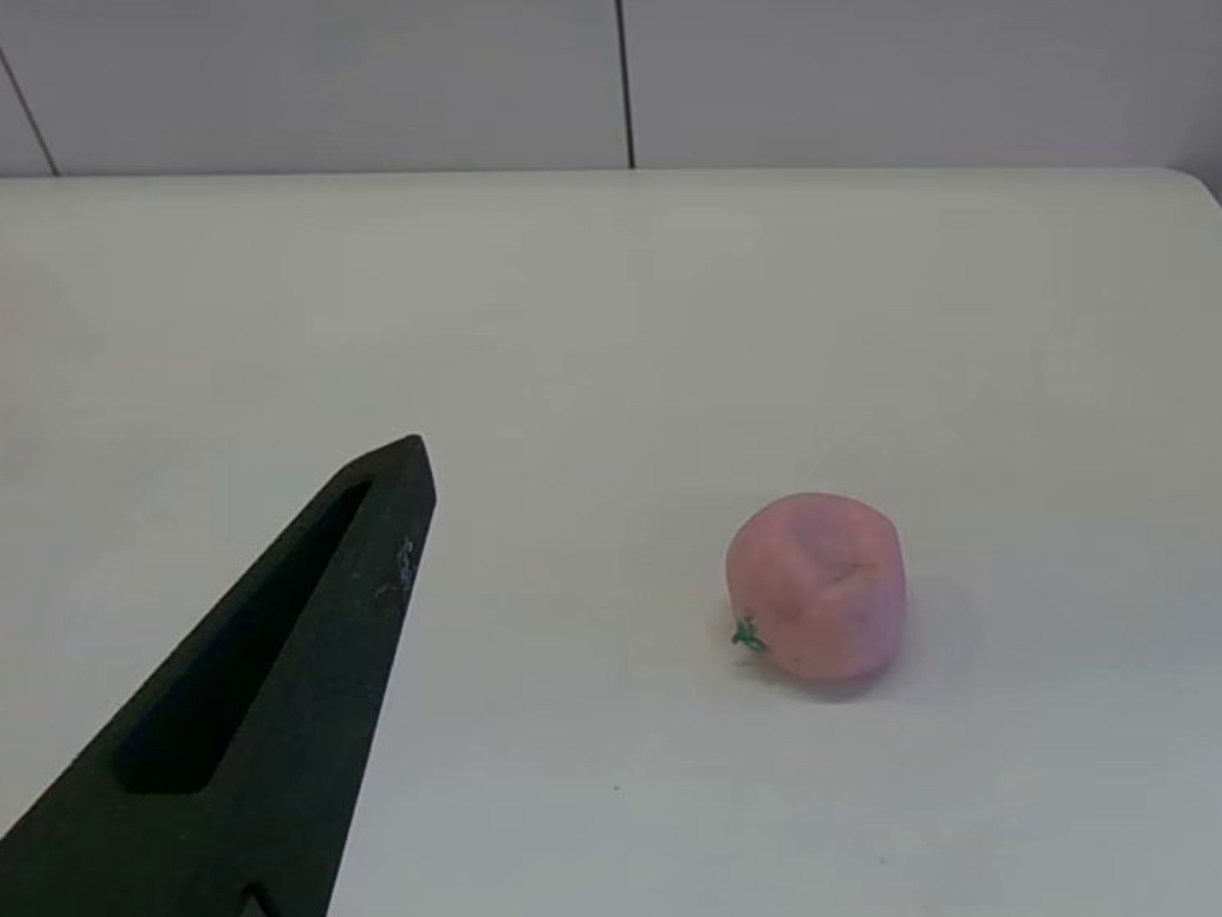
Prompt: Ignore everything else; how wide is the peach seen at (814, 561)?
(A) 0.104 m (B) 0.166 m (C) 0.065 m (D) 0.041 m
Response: C

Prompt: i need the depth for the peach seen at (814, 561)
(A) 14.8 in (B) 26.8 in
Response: A

